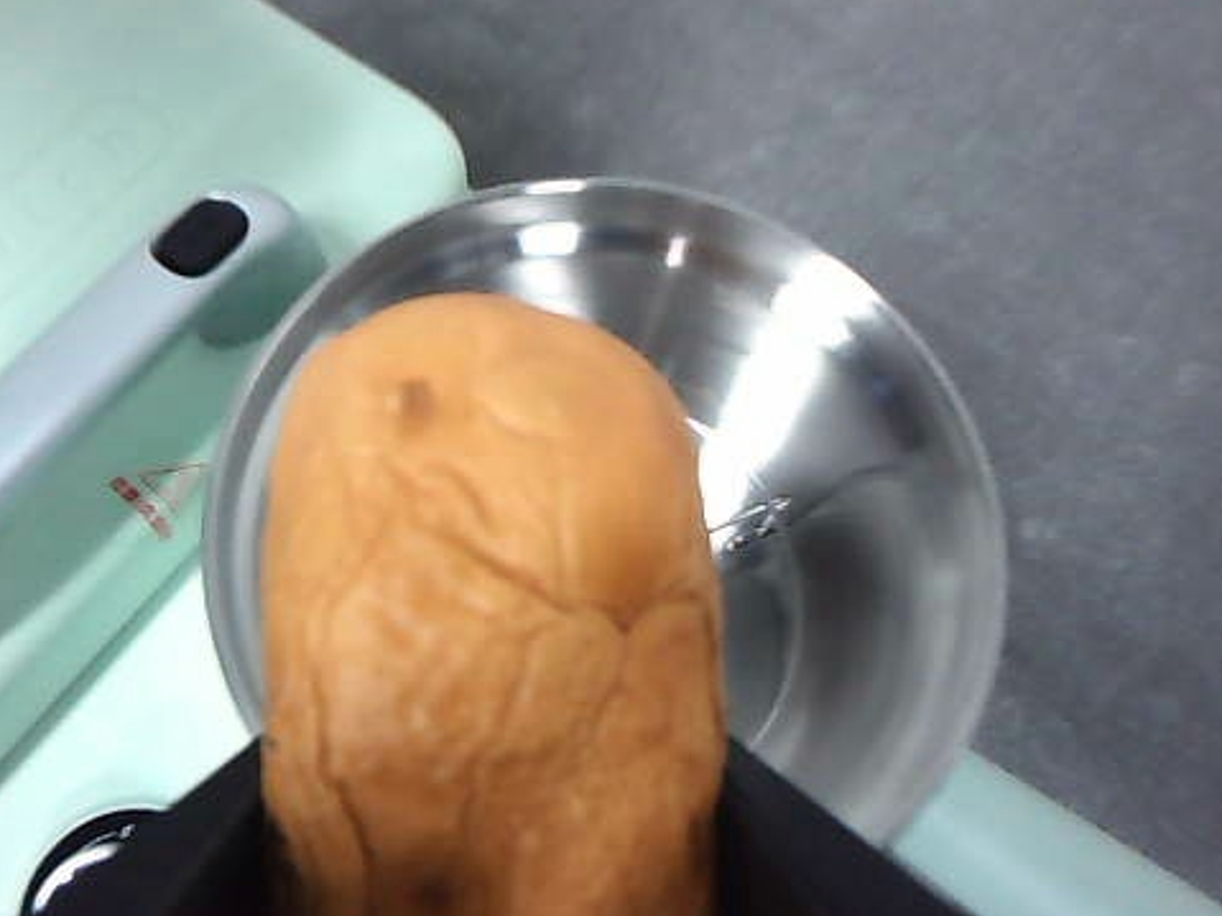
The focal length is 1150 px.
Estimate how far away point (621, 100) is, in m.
0.44
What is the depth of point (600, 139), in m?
0.43
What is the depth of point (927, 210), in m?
0.42
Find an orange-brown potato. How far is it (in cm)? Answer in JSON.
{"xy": [496, 725], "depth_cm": 9.6}
